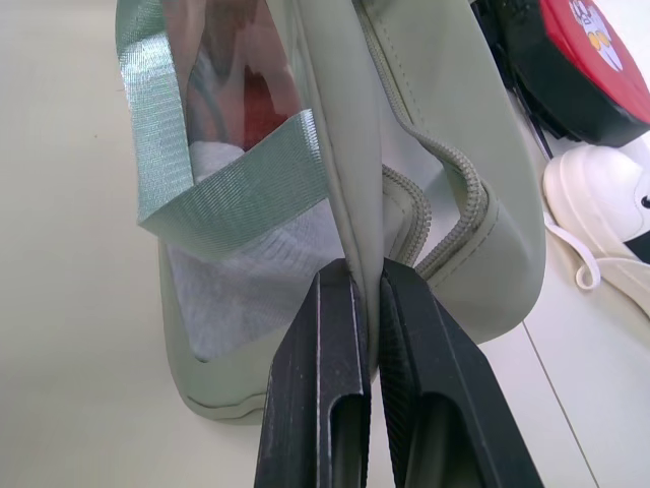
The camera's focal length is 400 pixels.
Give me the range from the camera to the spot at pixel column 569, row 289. The depth is 0.36 m.
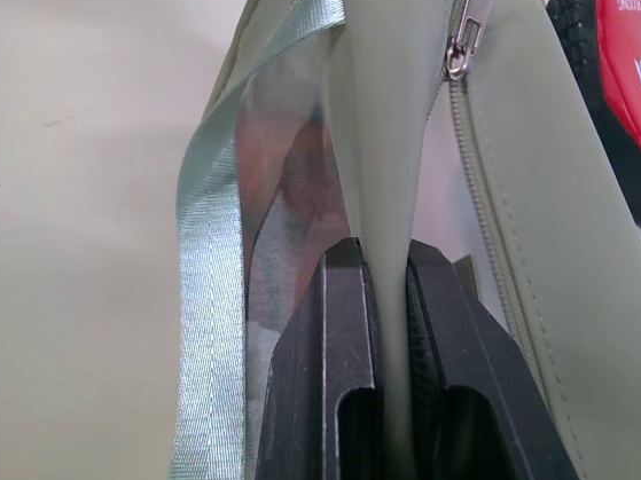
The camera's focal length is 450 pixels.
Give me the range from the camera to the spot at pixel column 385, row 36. The depth is 0.08 m.
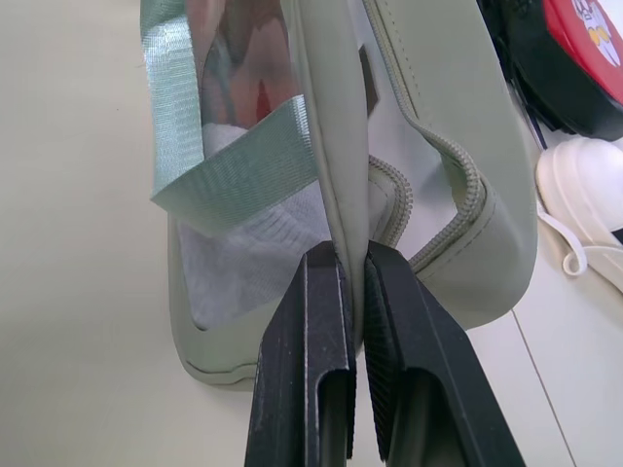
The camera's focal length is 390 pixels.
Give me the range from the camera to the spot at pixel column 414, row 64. The depth is 0.12 m.
